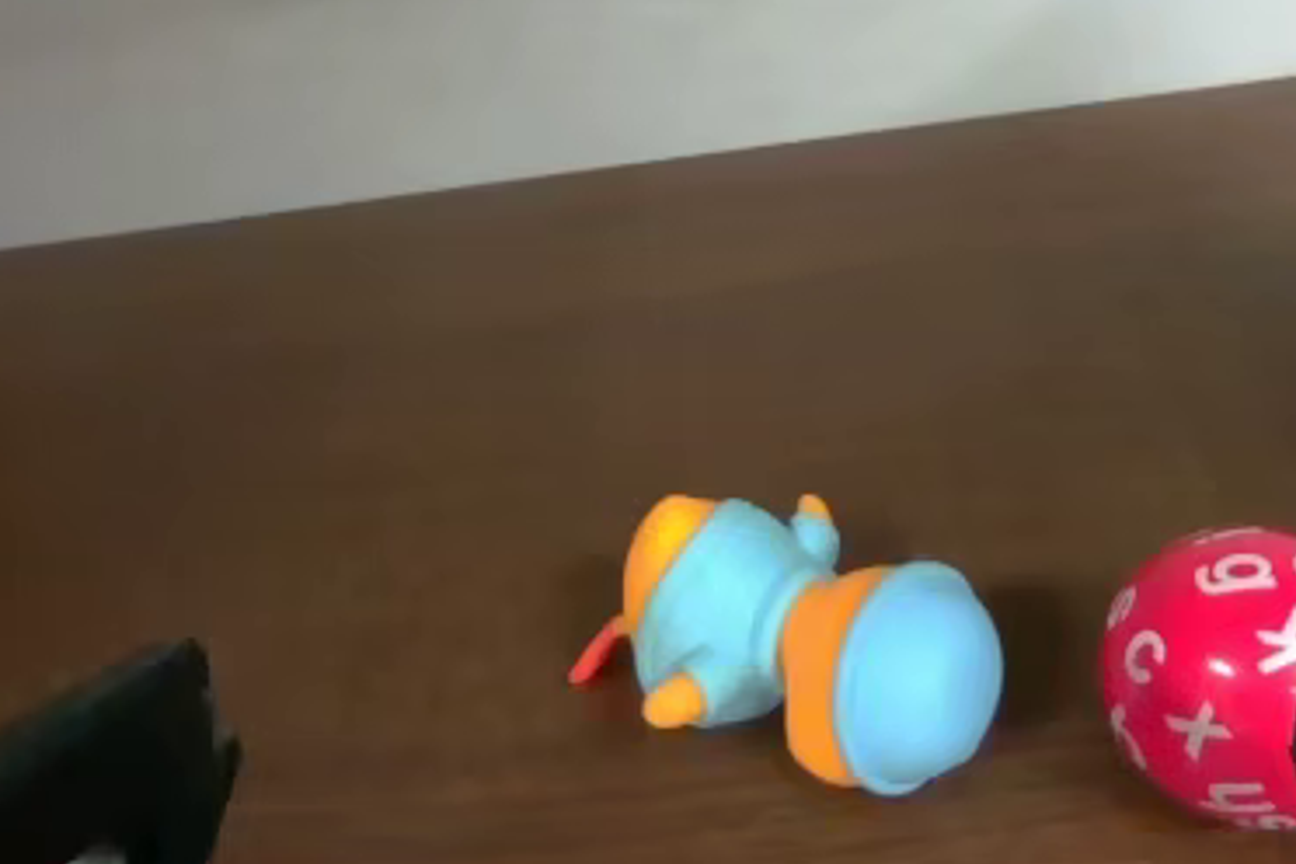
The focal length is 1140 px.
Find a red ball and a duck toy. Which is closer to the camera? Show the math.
Red ball: at (1252, 674), depth ≈ 22.8 cm
Duck toy: at (810, 656), depth ≈ 26.7 cm
Depths: 22.8 < 26.7
Answer: red ball
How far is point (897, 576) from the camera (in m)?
0.266
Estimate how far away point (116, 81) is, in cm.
61.5
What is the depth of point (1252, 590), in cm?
23.3
